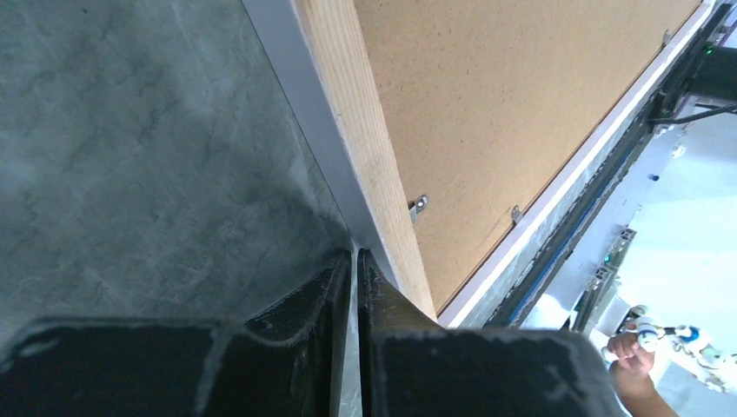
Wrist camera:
From the look of it, the spot at 54,245 is 3 in from the camera.
The spot at 443,293 lies at roughly 10 in from the camera.
distance from the spot at 631,143 to the spot at 464,250 is roughly 15 in
Of the spot at 358,99 and the spot at 464,250, the lower depth value goes to the spot at 358,99.
In this image, the depth of the spot at 631,143 is roughly 19 in.
In the depth comparison of the spot at 205,40 and the spot at 648,35, the closer one is the spot at 205,40.
